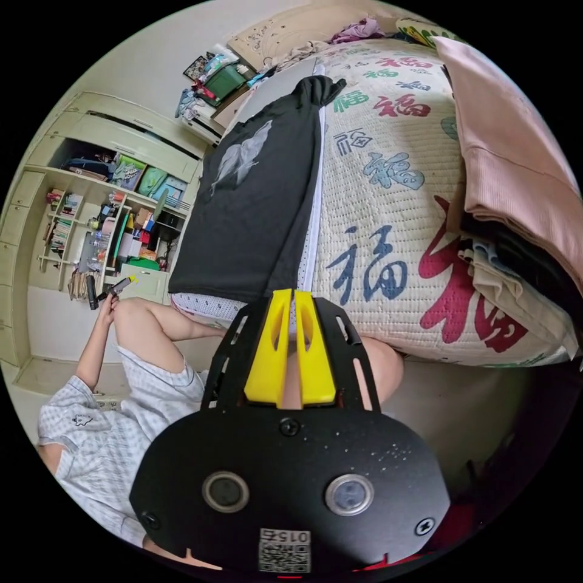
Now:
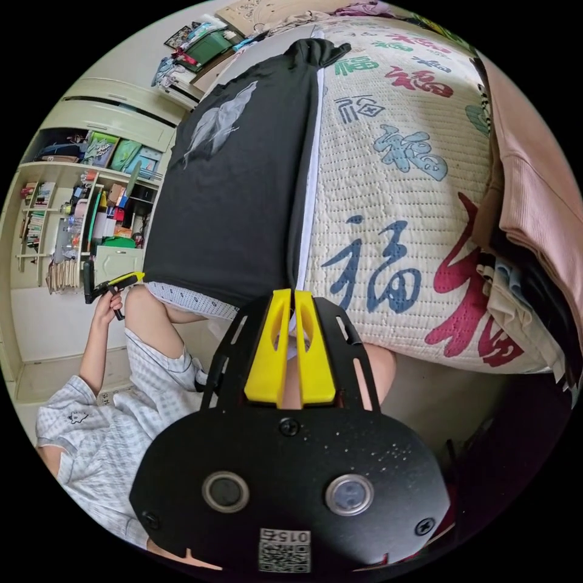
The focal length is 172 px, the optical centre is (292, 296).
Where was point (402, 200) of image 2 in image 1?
[386, 209]
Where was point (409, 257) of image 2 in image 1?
[395, 253]
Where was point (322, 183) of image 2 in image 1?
[325, 205]
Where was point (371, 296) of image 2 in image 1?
[366, 287]
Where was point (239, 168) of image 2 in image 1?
[260, 196]
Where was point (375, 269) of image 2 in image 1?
[368, 265]
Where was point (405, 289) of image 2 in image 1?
[394, 279]
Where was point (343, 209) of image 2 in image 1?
[342, 223]
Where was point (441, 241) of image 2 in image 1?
[422, 236]
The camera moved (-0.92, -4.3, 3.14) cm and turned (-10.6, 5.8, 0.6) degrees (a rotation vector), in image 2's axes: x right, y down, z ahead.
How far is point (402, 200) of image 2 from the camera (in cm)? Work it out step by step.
Same point in image 1: (386, 209)
Lens distortion: too large to triangulate
Depth ≈ 12.3 cm
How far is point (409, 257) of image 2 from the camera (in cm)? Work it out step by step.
Same point in image 1: (395, 253)
Lens distortion: too large to triangulate
Depth ≈ 12.7 cm
